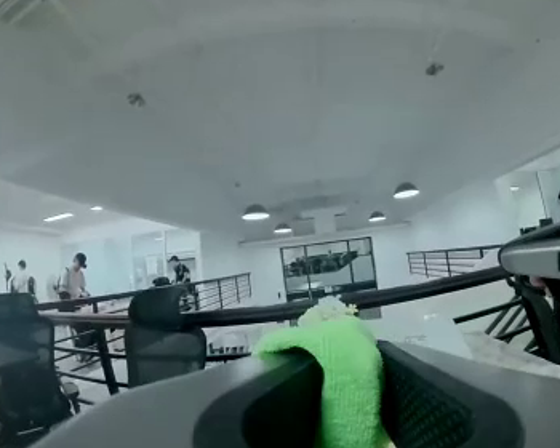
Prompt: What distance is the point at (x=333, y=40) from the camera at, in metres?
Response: 2.294 metres.

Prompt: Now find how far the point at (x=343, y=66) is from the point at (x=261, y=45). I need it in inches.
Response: 40.2 inches.

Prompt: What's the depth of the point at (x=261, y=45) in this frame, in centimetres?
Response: 243.8 centimetres.

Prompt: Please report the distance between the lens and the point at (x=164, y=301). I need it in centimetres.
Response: 101.7 centimetres.

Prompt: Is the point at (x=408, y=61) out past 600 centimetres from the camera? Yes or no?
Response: No.

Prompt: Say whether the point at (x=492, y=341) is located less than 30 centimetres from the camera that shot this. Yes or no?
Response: No.

